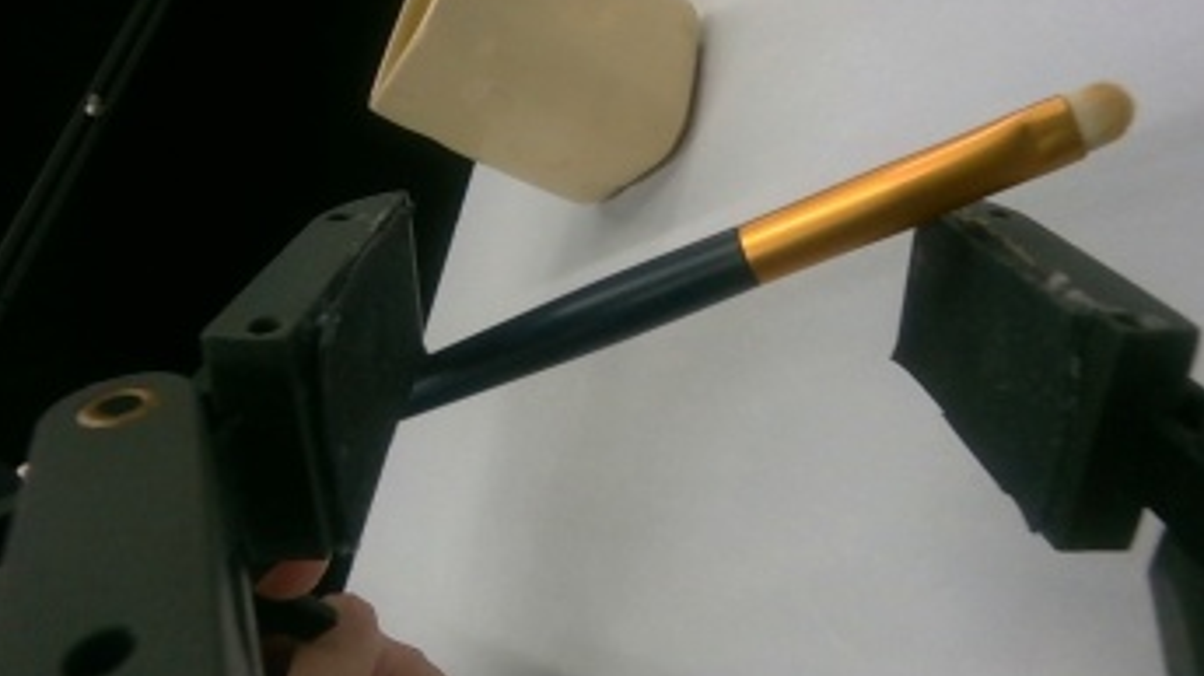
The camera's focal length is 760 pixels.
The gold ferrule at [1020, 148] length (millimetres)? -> 42 millimetres
